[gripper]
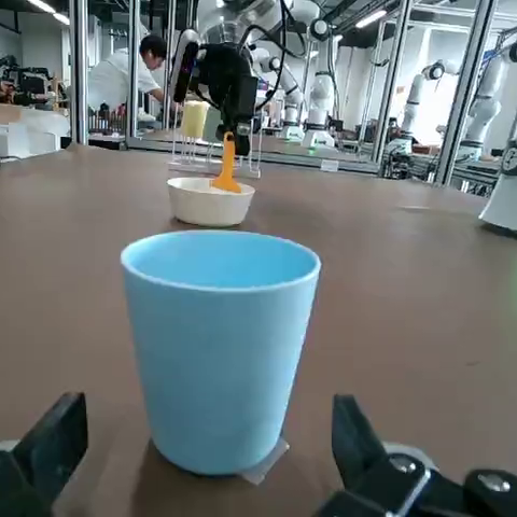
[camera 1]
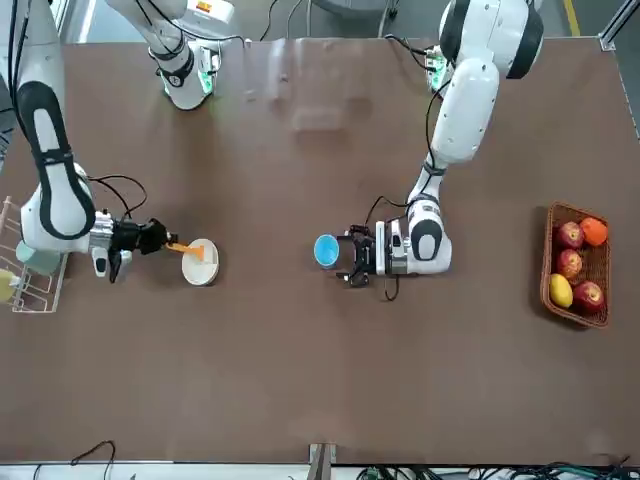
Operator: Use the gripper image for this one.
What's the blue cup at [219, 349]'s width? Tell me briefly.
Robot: To fit around the blue cup at [219, 349], the fingers should spread 0.062 meters.
